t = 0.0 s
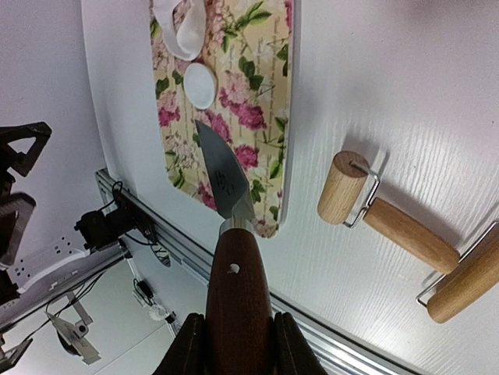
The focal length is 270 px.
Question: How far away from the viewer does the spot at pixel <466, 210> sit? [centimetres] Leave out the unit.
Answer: 15.9

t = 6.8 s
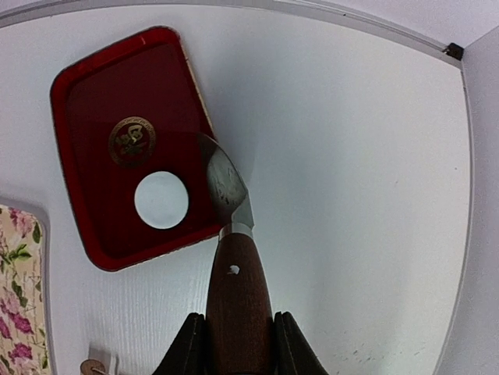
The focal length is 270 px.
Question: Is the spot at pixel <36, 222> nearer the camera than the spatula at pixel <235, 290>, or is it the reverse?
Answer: spatula at pixel <235, 290>

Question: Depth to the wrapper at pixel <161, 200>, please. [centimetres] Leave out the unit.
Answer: 25.2

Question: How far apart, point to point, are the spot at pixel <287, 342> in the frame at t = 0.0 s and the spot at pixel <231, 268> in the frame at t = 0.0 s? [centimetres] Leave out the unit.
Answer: 3.9

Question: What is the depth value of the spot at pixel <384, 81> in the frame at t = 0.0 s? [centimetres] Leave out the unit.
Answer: 17.0

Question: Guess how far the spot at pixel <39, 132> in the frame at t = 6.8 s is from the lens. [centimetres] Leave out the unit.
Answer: 26.0

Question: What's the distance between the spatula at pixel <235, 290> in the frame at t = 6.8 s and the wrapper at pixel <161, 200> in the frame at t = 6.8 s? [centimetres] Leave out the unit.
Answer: 17.9

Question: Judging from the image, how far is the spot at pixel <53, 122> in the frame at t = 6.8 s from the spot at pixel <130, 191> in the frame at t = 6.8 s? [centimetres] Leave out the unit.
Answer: 13.1

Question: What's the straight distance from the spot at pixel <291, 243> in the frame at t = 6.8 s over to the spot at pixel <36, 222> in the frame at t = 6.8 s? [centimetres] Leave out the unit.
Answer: 29.3

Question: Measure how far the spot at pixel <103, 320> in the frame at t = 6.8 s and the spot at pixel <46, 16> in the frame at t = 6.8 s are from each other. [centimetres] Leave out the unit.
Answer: 43.3

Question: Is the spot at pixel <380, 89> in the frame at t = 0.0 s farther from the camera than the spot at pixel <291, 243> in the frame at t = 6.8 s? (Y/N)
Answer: N

